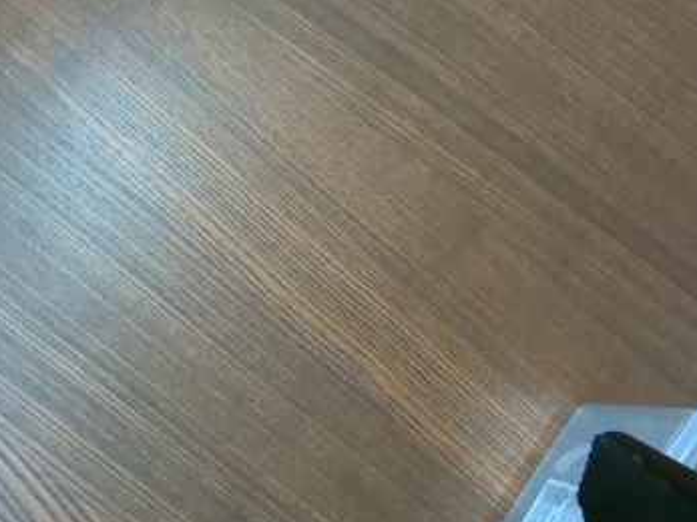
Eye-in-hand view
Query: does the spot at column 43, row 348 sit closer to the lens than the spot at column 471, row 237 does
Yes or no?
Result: Yes.
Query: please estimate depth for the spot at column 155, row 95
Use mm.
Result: 309 millimeters.
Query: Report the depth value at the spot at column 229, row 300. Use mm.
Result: 303 millimeters.
